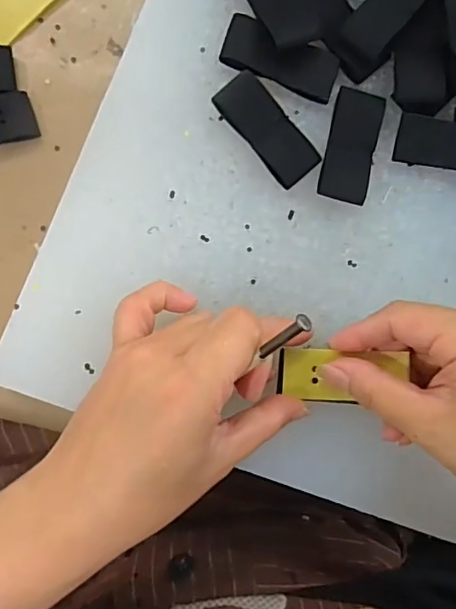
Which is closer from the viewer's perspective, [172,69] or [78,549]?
[78,549]

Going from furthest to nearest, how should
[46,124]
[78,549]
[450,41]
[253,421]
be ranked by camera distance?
1. [46,124]
2. [450,41]
3. [253,421]
4. [78,549]

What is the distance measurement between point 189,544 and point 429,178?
257 mm

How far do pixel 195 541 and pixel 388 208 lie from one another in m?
0.228

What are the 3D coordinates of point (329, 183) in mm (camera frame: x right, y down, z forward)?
(54, -63, 281)

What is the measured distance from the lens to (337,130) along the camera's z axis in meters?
0.286

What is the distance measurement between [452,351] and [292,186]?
0.118m

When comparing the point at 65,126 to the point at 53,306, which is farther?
the point at 65,126

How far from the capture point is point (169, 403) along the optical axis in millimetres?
205

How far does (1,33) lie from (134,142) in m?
0.111

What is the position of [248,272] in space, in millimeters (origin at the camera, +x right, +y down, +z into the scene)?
(11, -16, 279)

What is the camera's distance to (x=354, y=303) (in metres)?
0.284

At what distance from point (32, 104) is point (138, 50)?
0.233 feet

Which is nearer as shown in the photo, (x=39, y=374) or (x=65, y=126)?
(x=39, y=374)

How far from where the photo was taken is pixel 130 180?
27.5 centimetres

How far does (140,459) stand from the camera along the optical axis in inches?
8.29

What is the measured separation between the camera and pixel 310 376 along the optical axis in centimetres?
27.1

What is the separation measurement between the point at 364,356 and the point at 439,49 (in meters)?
0.164

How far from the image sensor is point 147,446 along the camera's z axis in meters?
0.209

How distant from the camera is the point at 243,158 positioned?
28.4 cm

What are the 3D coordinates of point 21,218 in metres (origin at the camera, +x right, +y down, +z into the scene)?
(-0.114, -0.047, 0.305)

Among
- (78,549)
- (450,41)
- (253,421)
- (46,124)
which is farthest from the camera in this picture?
(46,124)

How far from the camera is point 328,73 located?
0.288 m
